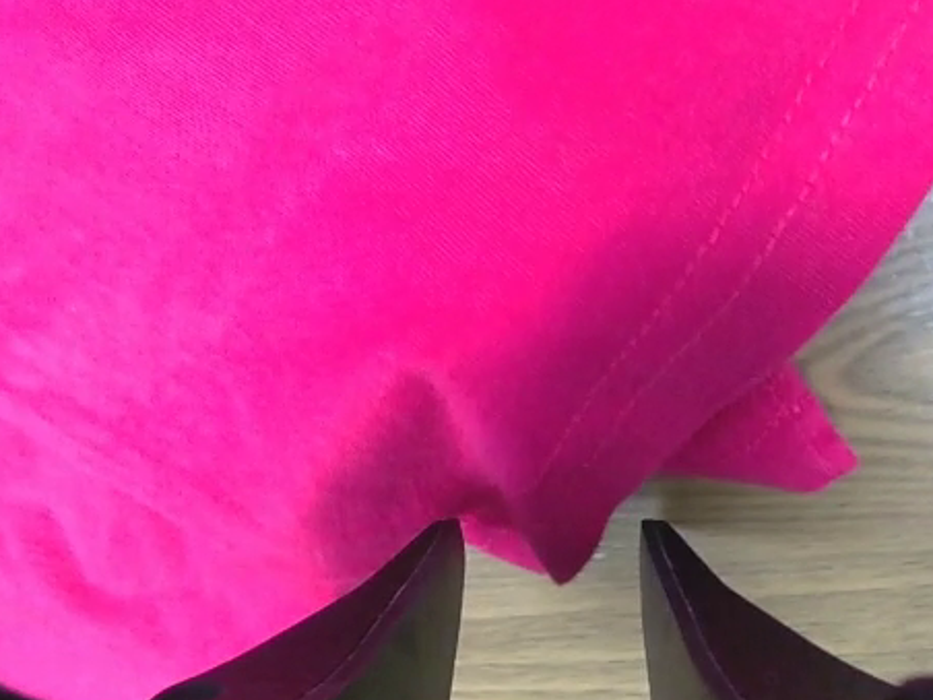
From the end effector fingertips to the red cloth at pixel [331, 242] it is 65 mm.
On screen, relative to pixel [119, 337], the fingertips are lower.
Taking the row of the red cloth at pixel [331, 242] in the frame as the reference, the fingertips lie below it.
